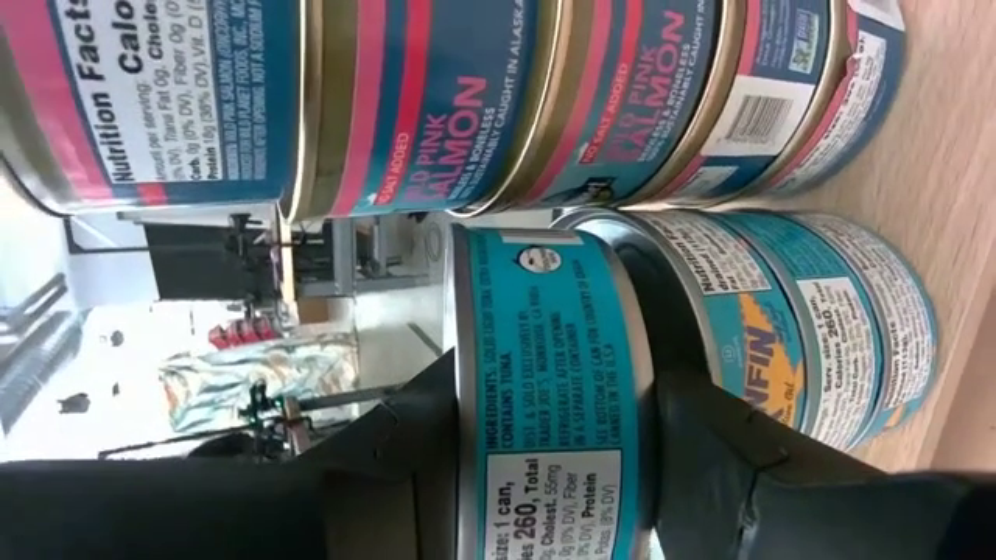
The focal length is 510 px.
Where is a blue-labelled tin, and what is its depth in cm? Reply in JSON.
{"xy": [834, 311], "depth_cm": 11.7}
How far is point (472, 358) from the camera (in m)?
0.083
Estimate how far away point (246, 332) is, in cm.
418.1
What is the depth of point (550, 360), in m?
0.084
